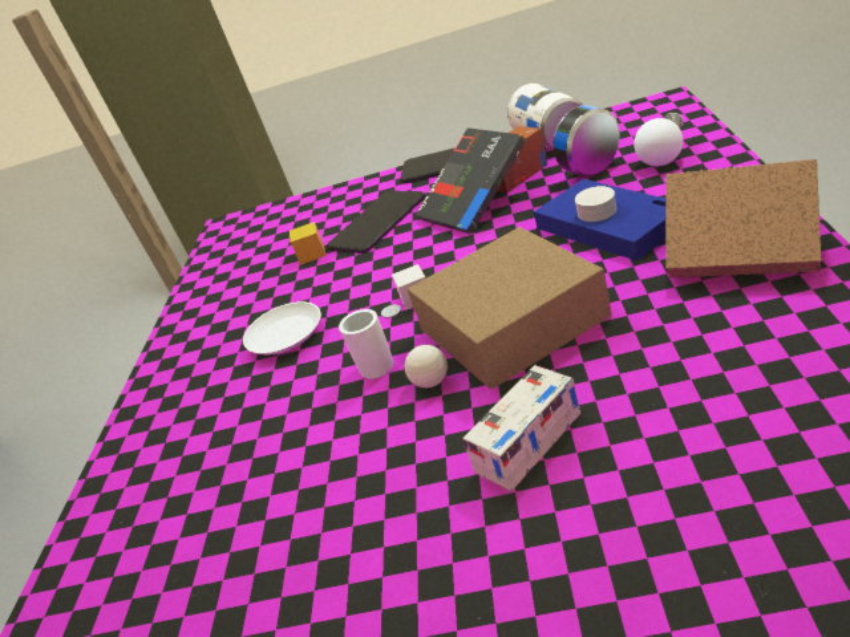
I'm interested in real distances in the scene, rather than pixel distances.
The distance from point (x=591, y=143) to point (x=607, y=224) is 169 mm.
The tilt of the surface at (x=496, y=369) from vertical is 0 degrees.
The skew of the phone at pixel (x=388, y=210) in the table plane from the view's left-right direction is 57 degrees.
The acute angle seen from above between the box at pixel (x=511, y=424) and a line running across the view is 46 degrees.
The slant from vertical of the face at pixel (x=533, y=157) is 0 degrees.
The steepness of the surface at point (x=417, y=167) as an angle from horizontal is 0 degrees.
